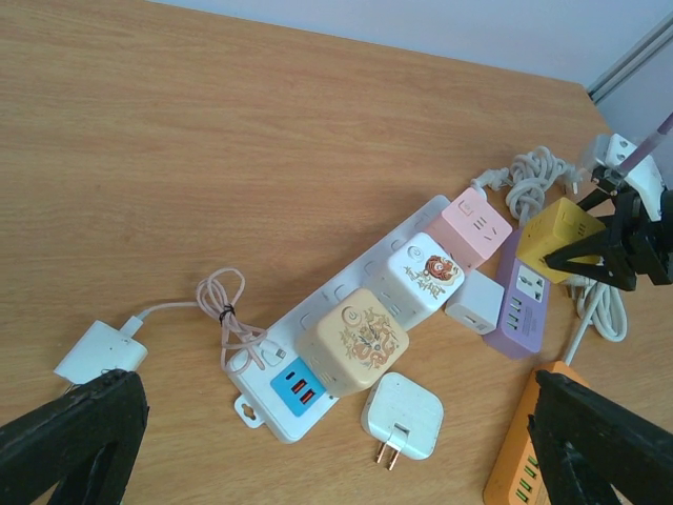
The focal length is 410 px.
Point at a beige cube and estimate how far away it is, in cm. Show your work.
Location: (355, 342)
Edge pixels: (317, 376), (390, 314)
Size in the image = sqrt((390 - 317)^2 + (376 - 314)^2) = 96 px
Actual size ≈ 7.1 cm
Distance from the camera = focal length * actual size / size in the image = 410 * 7.1 / 96 = 30.3 cm
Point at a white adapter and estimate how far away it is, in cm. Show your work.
Location: (403, 415)
Edge pixels: (377, 462), (422, 387)
Size in the image = sqrt((422 - 377)^2 + (462 - 387)^2) = 87 px
Actual size ≈ 7.2 cm
Distance from the camera = focal length * actual size / size in the image = 410 * 7.2 / 87 = 33.9 cm
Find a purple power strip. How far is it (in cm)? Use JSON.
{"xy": [517, 336], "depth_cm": 40.7}
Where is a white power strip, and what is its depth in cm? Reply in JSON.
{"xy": [260, 405], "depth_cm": 30.0}
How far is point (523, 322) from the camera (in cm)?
41.9
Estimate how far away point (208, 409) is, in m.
0.312
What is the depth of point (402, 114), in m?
0.557
